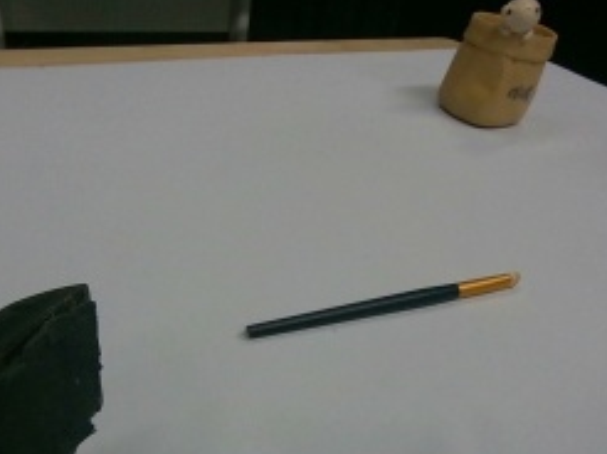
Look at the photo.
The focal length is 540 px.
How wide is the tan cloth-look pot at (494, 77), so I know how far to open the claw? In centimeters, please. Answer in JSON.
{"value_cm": 7.1}
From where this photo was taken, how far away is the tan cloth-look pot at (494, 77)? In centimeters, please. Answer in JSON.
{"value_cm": 43.8}
